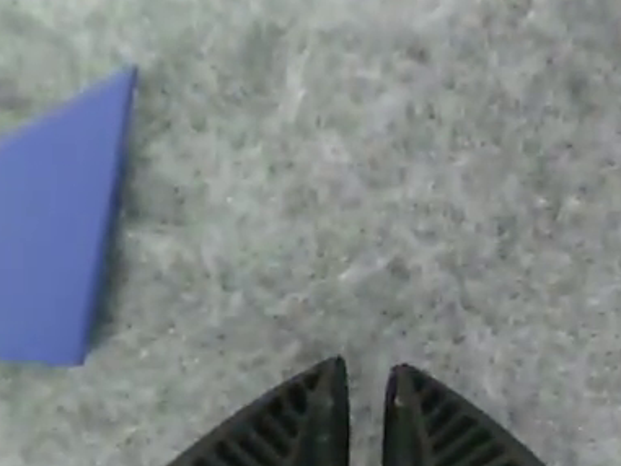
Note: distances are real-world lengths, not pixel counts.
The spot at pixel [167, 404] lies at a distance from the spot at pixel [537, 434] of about 66 millimeters.
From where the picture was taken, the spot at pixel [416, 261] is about 131 millimeters away.
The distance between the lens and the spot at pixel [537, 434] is 132 millimeters.
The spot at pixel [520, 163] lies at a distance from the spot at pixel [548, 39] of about 23 millimeters.
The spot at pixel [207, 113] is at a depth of 129 millimeters.
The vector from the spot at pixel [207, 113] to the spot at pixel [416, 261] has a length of 44 millimeters.
